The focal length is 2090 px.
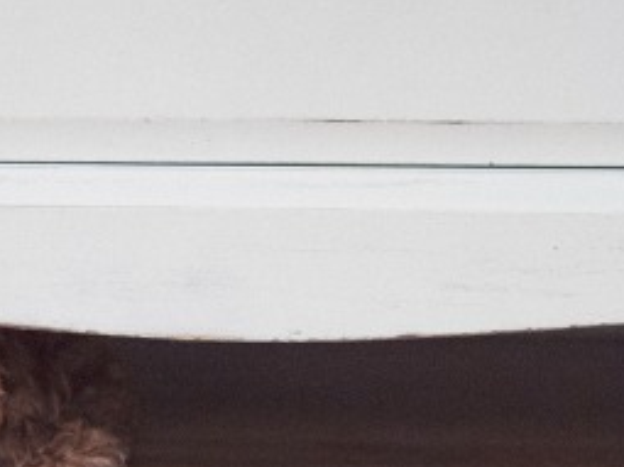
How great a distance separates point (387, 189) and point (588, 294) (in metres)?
0.13

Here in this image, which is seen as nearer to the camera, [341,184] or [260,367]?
[341,184]

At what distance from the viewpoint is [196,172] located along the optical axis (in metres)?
1.22

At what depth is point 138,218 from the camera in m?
1.20

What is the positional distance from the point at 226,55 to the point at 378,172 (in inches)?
4.4

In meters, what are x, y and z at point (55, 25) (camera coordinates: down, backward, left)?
(-0.12, -1.20, 0.15)

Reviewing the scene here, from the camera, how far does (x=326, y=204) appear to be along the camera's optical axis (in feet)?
3.97

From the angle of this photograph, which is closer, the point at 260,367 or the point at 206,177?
the point at 206,177

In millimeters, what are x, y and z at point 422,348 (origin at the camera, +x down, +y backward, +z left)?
(94, -1734, -90)

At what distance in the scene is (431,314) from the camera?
1.22 meters

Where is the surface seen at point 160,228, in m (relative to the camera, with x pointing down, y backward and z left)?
(0.00, -1.20, 0.09)

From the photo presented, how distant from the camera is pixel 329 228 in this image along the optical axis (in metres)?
1.21

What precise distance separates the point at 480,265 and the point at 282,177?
0.12 m

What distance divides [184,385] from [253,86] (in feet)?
1.44

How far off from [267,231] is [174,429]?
1.01ft

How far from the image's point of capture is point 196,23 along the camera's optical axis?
1.21m

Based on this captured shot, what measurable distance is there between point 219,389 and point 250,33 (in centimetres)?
45

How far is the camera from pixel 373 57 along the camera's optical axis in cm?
122

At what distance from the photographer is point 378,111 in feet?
4.02

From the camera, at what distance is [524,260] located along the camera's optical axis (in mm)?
1226
